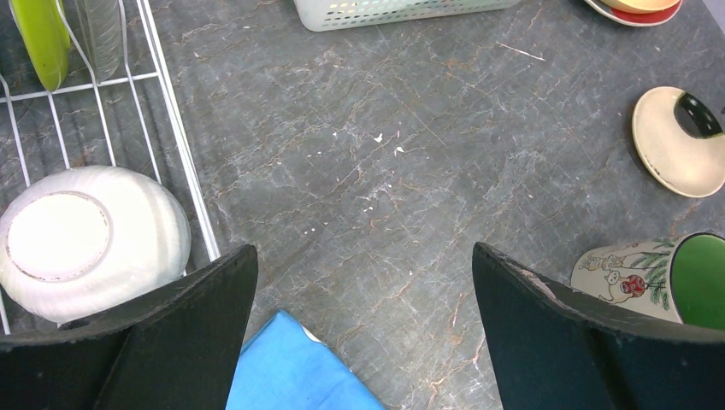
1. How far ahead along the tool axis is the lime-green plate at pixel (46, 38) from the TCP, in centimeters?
Looking down the gripper's axis, the fingertips are behind the lime-green plate at pixel (46, 38) by 16 centimeters.
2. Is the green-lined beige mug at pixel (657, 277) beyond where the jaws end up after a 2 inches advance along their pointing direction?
yes
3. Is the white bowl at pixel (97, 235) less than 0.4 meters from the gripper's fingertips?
yes
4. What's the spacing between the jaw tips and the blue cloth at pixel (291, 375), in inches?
The separation between the fingertips and the blue cloth at pixel (291, 375) measures 8 inches.
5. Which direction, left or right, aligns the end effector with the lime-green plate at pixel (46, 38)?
In this image, the lime-green plate at pixel (46, 38) sits on the gripper's left.
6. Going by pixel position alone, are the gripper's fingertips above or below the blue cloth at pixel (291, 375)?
The gripper's fingertips appear above the blue cloth at pixel (291, 375) in the picture.
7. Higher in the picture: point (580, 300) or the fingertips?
The fingertips are higher in the picture.
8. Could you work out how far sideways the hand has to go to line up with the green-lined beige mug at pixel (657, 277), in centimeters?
Lining my fingers up with the green-lined beige mug at pixel (657, 277) takes a sideways move of 25 centimeters to the right.
